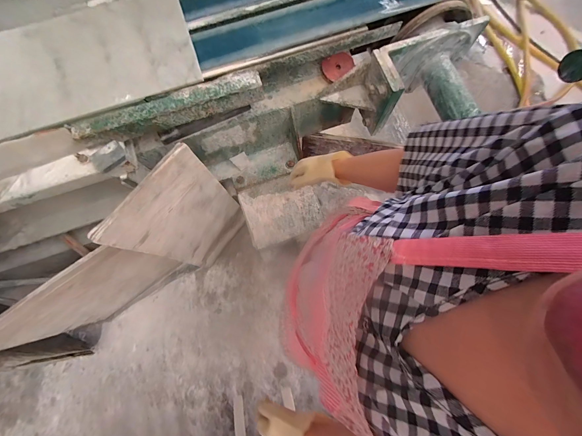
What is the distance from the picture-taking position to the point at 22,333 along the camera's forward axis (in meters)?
0.82

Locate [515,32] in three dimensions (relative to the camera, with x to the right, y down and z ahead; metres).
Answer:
(1.451, -1.196, 1.626)

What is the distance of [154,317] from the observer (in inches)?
49.93

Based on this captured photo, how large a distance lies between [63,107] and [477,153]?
81.0 cm

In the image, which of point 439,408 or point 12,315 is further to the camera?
point 12,315

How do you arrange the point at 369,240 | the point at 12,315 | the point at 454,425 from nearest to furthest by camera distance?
the point at 454,425, the point at 369,240, the point at 12,315

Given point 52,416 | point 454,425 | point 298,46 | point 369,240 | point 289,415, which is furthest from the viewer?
point 52,416

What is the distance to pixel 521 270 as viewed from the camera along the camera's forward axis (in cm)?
14.9

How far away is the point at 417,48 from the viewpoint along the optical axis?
69.0 centimetres

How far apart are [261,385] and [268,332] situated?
0.22 metres

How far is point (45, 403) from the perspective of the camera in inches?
47.73

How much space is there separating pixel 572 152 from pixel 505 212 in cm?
4.7

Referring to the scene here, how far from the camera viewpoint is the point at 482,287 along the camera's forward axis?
0.544ft

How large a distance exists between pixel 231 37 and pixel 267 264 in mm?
949

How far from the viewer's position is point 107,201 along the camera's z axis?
3.095ft

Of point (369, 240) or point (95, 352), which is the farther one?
point (95, 352)

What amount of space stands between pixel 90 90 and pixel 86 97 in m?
0.02

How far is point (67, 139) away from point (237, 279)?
0.86 meters

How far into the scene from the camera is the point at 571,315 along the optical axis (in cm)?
6.3

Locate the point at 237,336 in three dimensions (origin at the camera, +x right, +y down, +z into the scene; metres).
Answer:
(-0.247, 0.547, 1.207)

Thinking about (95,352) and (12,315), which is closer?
(12,315)

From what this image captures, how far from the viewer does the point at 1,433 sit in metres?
1.18

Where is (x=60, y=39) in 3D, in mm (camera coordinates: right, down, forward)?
(-572, -445, 644)
